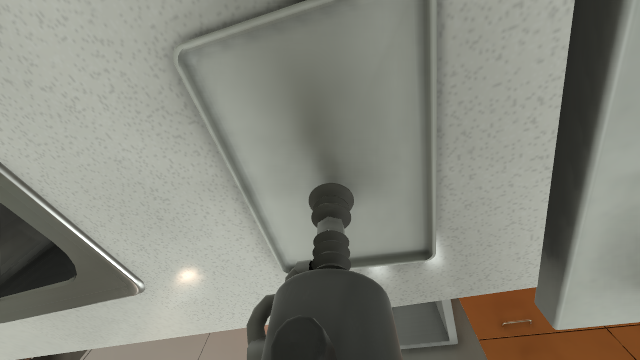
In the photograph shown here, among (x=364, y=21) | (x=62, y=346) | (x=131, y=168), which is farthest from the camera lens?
(x=62, y=346)

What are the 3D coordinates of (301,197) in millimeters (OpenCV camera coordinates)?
(-13, 12, 154)

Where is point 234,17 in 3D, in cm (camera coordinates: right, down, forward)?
(-4.1, -7.7, 10.7)

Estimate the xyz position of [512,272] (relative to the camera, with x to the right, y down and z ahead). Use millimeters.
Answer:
(156, 75, 183)

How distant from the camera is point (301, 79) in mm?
116

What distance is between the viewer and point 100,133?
144 millimetres

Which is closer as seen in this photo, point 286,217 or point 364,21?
point 364,21

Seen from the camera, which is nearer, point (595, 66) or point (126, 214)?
point (595, 66)

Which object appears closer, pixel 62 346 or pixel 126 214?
pixel 126 214

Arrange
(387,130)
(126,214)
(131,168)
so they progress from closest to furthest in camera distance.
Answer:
(387,130)
(131,168)
(126,214)

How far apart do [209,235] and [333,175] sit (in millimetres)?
119

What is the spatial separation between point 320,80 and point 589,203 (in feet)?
0.618

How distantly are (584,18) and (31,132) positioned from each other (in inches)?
12.87

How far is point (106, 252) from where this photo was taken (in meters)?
0.206

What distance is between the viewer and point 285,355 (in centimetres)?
4.3

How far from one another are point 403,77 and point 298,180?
83mm

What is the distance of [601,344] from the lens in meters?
1.022

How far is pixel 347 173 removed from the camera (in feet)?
0.466

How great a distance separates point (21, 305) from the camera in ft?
0.875

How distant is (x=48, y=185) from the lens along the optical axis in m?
0.170

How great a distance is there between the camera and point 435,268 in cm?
18.7

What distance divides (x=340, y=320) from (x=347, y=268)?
34 mm

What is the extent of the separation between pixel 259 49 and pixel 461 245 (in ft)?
0.619
